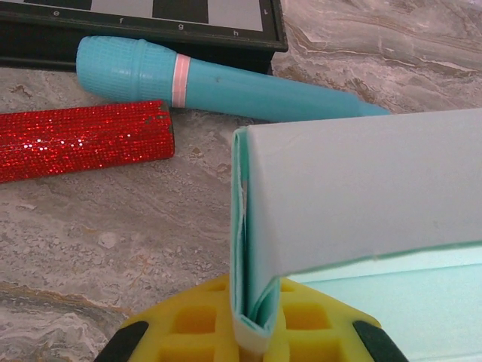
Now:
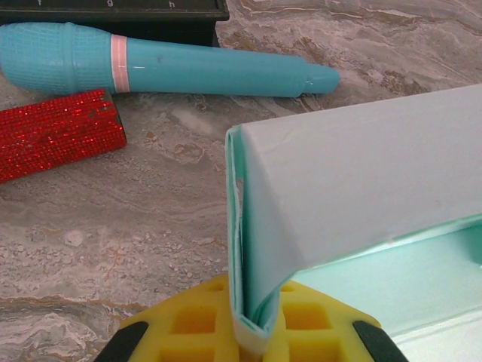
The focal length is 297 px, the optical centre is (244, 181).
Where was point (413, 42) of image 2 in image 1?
[468, 94]
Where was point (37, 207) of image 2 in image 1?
[79, 204]
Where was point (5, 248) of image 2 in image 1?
[43, 239]
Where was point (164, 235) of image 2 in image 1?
[195, 251]
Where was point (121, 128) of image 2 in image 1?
[172, 138]
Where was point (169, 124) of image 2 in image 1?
[216, 143]
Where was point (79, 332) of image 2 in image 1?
[94, 339]
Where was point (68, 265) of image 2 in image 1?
[97, 265]
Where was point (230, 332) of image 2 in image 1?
on the gripper
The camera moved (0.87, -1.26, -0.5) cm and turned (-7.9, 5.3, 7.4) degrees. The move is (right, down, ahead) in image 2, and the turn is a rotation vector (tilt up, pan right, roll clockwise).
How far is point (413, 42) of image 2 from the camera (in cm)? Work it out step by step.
In image 1: (468, 94)
Lens distortion: small
Without the rotation = (468, 94) rotated by (7.9, -5.3, -7.4) degrees = (423, 28)
Parallax in y = 28 − 42 = -14 px
Pixels from centre = 28 − 181 = -153 px
Depth = (focal length × move down − pixels from centre × move ahead) / parallax = (297 × (-1.26) − (-153) × (-0.5)) / (-14) = (-374.22 − 76.5) / (-14) = -450.72 / (-14) = 32.2 cm
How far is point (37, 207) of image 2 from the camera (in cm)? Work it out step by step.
In image 1: (79, 204)
Lens distortion: small
Without the rotation = (79, 204) rotated by (7.9, -5.3, -7.4) degrees = (44, 187)
Parallax in y = 187 − 207 = -20 px
Pixels from centre = 187 − 181 = 6 px
Depth = (focal length × move down − pixels from centre × move ahead) / parallax = (297 × (-1.26) − 6 × (-0.5)) / (-20) = (-374.22 − (-3)) / (-20) = -371.22 / (-20) = 18.6 cm
